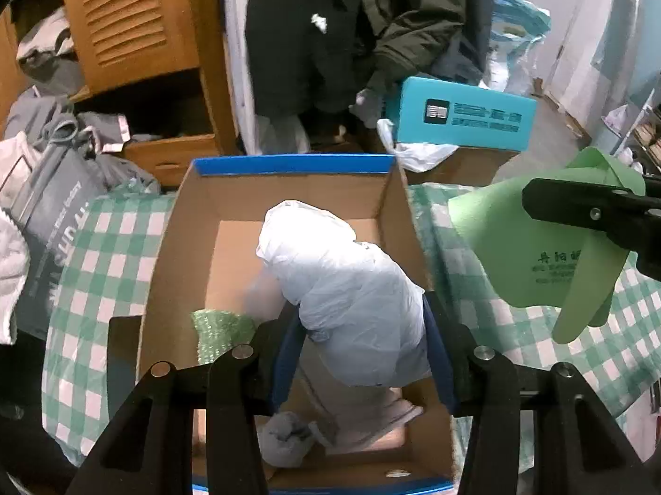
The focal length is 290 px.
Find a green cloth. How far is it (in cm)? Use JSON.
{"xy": [528, 244], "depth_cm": 13.5}
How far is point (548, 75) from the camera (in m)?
1.49
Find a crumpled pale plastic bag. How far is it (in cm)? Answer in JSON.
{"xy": [349, 282], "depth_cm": 9.3}
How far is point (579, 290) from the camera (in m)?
0.11
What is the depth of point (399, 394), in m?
0.26
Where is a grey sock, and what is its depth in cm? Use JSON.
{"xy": [288, 441], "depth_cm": 17.6}
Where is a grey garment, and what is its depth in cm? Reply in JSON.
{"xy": [354, 413], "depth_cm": 18.6}
